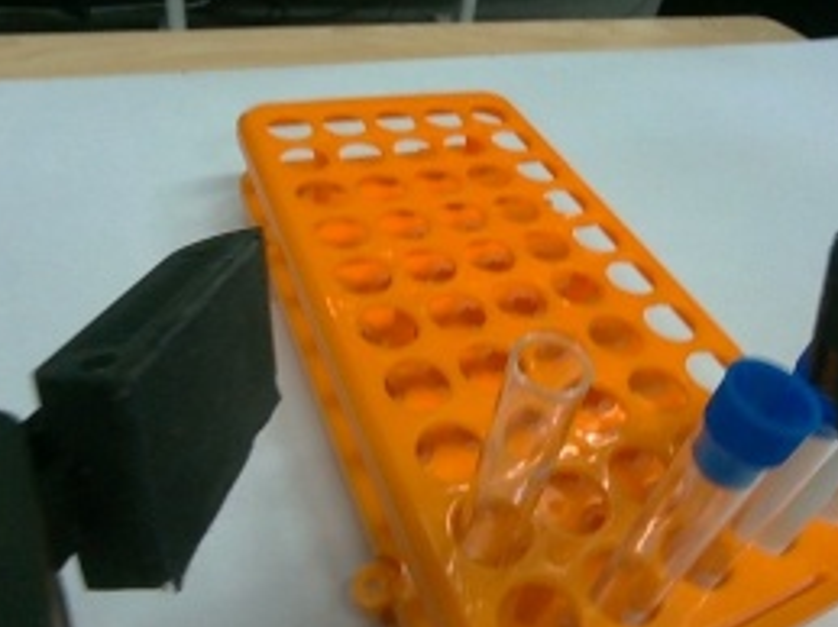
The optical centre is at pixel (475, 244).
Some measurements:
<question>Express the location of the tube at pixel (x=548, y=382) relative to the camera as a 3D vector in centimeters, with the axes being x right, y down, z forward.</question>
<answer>(1.3, 2.6, 13.1)</answer>
